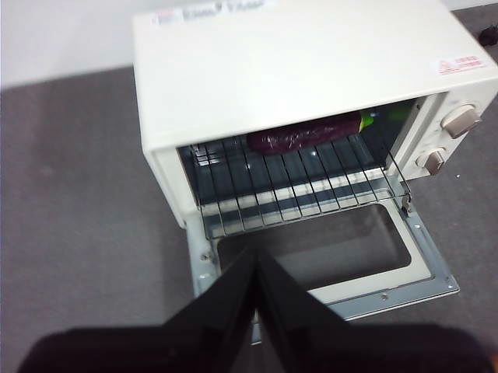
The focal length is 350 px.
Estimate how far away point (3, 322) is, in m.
0.435
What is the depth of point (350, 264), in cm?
46.3
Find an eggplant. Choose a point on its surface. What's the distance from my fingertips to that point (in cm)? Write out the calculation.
Where the fingertips would meet: pixel (257, 272), depth ≈ 12.3 cm
Eggplant: pixel (303, 137), depth ≈ 42.9 cm
Ahead = object depth - fingertip depth = 42.9 - 12.3 = 30.6 cm
Right of the fingertips ≈ 5.8 cm
Down from the fingertips ≈ -9.1 cm
Distance = √(ahead² + right² + down²) = √(30.6² + 5.8² + (-9.1)²) = 32.4 cm
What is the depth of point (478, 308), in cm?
43.0
